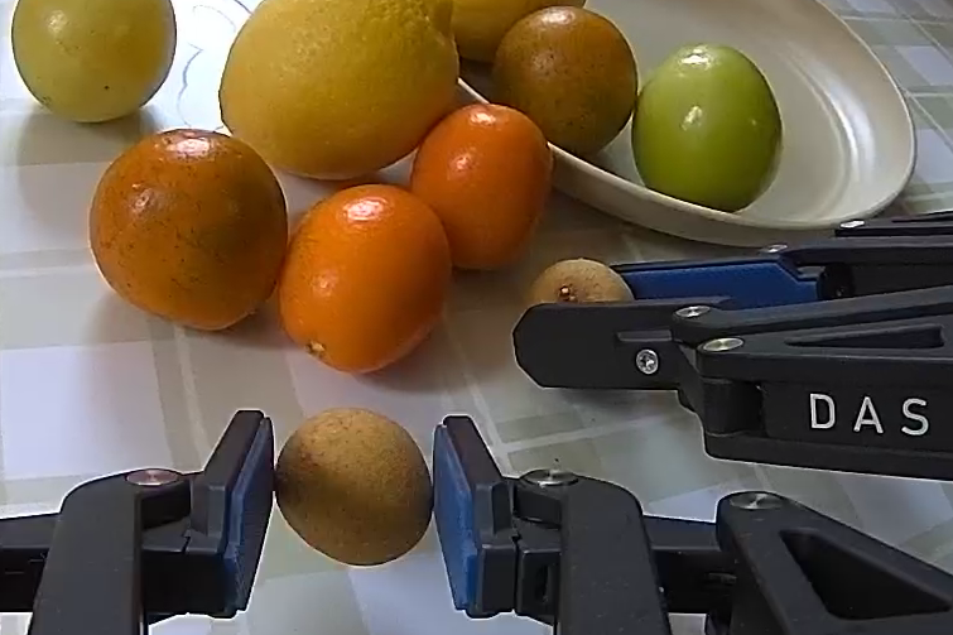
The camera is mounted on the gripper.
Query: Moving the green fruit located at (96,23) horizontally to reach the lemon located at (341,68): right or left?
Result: Right.
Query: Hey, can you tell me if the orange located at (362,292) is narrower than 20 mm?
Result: No.
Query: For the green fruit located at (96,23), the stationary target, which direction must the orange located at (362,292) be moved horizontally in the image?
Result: Left.
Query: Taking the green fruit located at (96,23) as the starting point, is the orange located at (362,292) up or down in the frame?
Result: Down.
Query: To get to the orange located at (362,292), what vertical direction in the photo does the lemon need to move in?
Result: Down.
